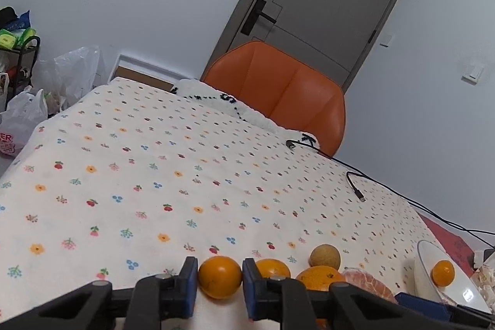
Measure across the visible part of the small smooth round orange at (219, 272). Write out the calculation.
Actual size ≈ 2.4 cm
Endpoints: (219, 255), (219, 298)
Apparent size = 298 − 255 = 43 px
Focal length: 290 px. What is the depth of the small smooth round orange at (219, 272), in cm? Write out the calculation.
Depth = focal length × actual size ÷ apparent size = 290 × 2.4 ÷ 43 = 16.2 cm
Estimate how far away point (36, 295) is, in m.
0.11
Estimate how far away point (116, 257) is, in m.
0.15
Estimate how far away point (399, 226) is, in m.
0.45
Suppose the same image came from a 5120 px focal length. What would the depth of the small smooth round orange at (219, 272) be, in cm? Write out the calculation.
Depth = focal length × actual size ÷ apparent size = 5120 × 2.4 ÷ 43 = 285.8 cm
